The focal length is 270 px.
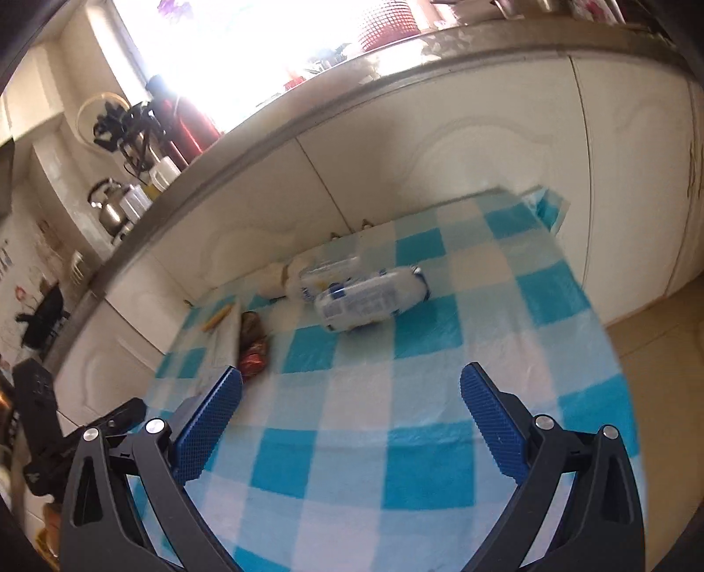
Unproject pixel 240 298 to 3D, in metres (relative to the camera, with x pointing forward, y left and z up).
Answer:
(0.413, 0.183, -0.012)

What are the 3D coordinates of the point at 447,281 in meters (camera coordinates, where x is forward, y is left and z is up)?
(0.239, -0.086, 0.009)

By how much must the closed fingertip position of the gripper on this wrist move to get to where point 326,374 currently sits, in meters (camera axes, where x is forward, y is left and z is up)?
(0.095, 0.024, -0.034)

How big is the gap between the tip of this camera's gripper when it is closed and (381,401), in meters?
0.07

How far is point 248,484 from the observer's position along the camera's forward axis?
16.6 centimetres

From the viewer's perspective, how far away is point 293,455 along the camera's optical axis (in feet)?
0.58

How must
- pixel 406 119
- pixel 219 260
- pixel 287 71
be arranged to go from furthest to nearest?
1. pixel 287 71
2. pixel 219 260
3. pixel 406 119

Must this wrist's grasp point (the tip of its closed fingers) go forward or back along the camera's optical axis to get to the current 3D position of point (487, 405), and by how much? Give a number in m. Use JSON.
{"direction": "back", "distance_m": 0.047}

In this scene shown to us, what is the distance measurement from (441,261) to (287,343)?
17.9 centimetres

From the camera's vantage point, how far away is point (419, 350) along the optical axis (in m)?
0.20

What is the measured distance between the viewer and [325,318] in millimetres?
228

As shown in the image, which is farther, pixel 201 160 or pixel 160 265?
pixel 160 265

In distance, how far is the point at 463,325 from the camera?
0.646ft

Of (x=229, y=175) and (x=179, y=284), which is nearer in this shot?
(x=229, y=175)

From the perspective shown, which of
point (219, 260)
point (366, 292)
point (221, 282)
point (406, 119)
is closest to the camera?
point (366, 292)

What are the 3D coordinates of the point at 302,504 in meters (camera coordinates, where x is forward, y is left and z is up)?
(0.141, 0.035, -0.146)

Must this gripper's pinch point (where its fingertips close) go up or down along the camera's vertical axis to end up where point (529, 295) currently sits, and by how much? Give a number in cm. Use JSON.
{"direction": "up", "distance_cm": 3.4}

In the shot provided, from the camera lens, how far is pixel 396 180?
0.34 meters

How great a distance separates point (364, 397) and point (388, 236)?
0.21 meters

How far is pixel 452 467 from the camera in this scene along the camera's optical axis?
12.6 centimetres

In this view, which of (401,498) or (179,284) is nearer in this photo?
(401,498)

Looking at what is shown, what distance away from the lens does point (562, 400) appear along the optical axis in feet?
0.39

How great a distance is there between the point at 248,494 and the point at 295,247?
0.35 meters

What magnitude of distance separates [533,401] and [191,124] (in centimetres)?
94.2

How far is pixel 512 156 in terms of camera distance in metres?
0.28

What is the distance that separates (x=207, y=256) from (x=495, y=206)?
0.47 meters

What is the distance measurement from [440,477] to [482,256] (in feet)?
0.65
